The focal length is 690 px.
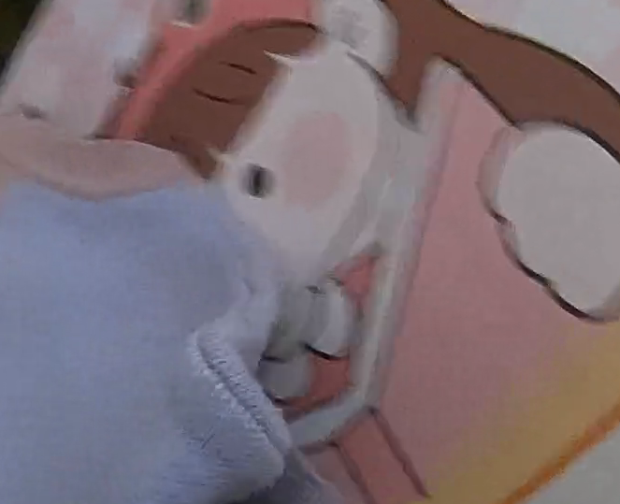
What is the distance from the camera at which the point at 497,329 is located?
15.9 centimetres

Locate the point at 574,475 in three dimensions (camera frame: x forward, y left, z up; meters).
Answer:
(0.137, -0.059, -0.044)

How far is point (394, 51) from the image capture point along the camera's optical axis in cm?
19.3

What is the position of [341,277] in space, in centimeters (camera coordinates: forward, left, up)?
(19.1, -0.9, -0.7)

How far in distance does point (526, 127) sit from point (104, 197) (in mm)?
142

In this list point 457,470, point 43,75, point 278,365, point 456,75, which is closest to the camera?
point 457,470

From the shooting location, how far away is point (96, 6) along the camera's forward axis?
0.314 metres

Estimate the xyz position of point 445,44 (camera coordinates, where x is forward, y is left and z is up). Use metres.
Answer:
(0.182, -0.039, 0.056)

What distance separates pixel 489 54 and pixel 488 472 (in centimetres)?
10.1

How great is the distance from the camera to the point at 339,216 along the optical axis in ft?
0.643

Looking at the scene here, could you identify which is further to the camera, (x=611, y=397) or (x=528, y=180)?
(x=528, y=180)

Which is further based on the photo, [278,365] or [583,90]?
[278,365]

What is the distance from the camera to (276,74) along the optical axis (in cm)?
22.3

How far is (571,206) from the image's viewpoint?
152 mm

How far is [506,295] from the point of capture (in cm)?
15.9

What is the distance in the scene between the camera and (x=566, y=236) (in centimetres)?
15.2

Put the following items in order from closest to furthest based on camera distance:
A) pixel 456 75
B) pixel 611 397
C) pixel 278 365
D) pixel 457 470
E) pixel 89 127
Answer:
1. pixel 611 397
2. pixel 457 470
3. pixel 456 75
4. pixel 278 365
5. pixel 89 127

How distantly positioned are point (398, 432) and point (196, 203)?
97 mm

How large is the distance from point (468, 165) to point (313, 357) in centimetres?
6.7

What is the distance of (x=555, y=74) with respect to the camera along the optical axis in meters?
0.159

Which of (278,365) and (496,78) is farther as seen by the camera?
(278,365)

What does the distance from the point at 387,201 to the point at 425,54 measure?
1.66 inches

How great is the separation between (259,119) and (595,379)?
133 mm
